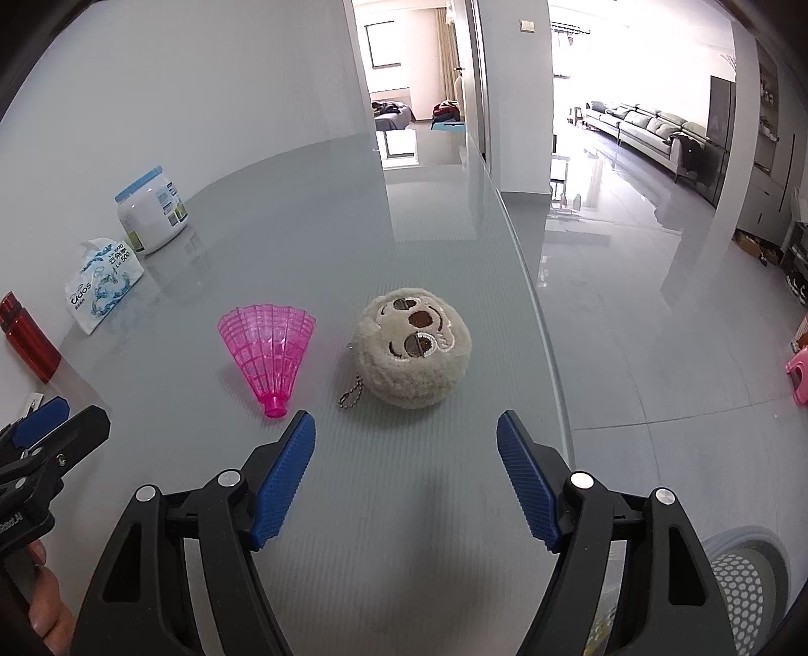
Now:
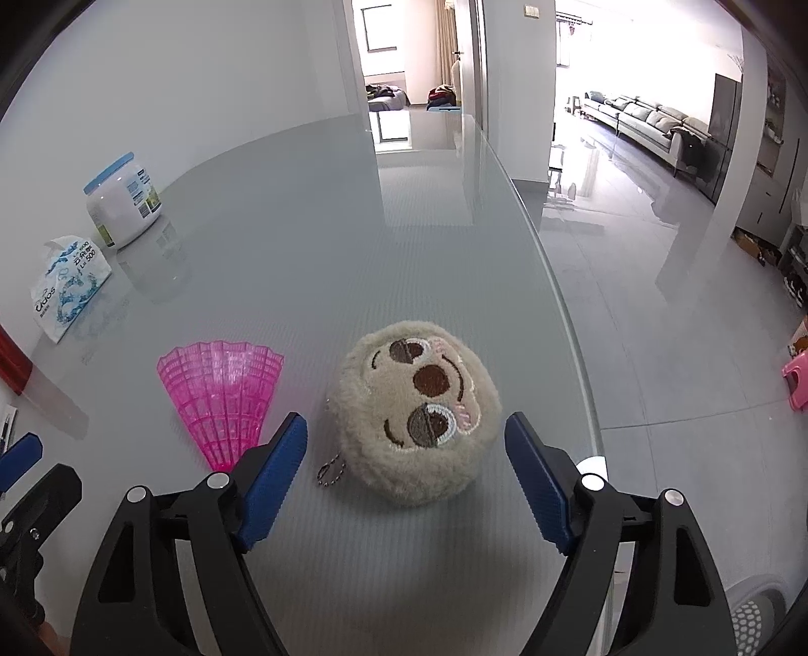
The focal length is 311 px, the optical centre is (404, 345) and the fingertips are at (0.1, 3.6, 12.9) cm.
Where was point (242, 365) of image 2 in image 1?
[286, 322]
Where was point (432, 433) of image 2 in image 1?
[420, 349]
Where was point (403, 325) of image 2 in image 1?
[403, 290]
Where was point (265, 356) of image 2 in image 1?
[303, 317]
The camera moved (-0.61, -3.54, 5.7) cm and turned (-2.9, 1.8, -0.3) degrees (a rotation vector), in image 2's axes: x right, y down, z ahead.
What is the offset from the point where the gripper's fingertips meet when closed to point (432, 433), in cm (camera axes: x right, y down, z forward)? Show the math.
In image 1: (420, 349)
Lens distortion: small
Corrected for the turn = (420, 349) rotated by (2.9, -1.8, 0.3) degrees = (410, 333)
Disparity in y = 333 - 433 = -100 px
Pixels from centre = 333 - 345 = -12 px
Depth = (focal length * move down - pixels from centre * move ahead) / disparity = (311 * (-3.54) - (-12) * 5.7) / (-100) = (-1100.94 - (-68.4)) / (-100) = -1032.54 / (-100) = 10.3 cm
Right of the camera = (x - centre x) * depth / focal length = (432 - 404) * 10.3 / 311 = 0.9 cm
Down from the camera = (y - centre y) * depth / focal length = (433 - 345) * 10.3 / 311 = 2.9 cm
Offset = (right, down, depth) - fingertips = (0.9, 2.9, 10.3) - (0.1, 3.6, 12.9) = (0.8, -0.7, -2.6) cm
Between the fingers? maybe
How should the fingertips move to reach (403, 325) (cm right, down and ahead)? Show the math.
In image 1: (403, 290)
Lens distortion: small
Corrected for the turn = (403, 290) rotated by (2.9, -1.8, 0.3) degrees = (393, 274)
Disparity in y = 274 - 325 = -51 px
Pixels from centre = 274 - 345 = -71 px
Depth = (focal length * move down - pixels from centre * move ahead) / disparity = (311 * (-3.54) - (-71) * 5.7) / (-51) = (-1100.94 - (-404.7)) / (-51) = -696.24 / (-51) = 13.7 cm
Right of the camera = (x - centre x) * depth / focal length = (403 - 404) * 13.7 / 311 = 0.0 cm
Down from the camera = (y - centre y) * depth / focal length = (325 - 345) * 13.7 / 311 = -0.9 cm
Offset = (right, down, depth) - fingertips = (0.0, -0.9, 13.7) - (0.1, 3.6, 12.9) = (-0.1, -4.5, 0.8) cm
Between the fingers? no
